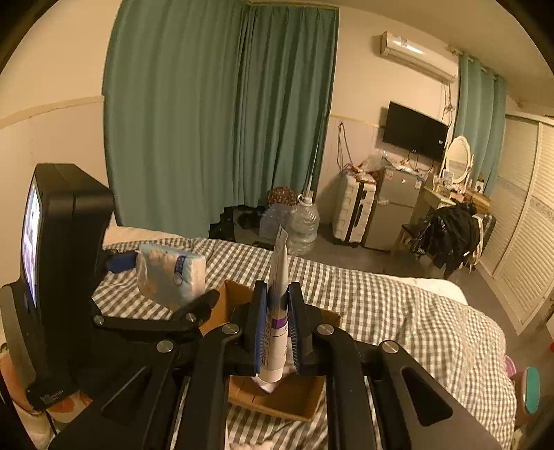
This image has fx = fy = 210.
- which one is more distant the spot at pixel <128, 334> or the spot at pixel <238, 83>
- The spot at pixel <238, 83>
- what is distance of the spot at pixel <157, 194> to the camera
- 1.086m
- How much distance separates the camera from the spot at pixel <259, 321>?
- 0.085m
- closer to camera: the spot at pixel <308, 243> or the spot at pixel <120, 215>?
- The spot at pixel <120, 215>
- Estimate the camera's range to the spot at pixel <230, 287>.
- 0.377m
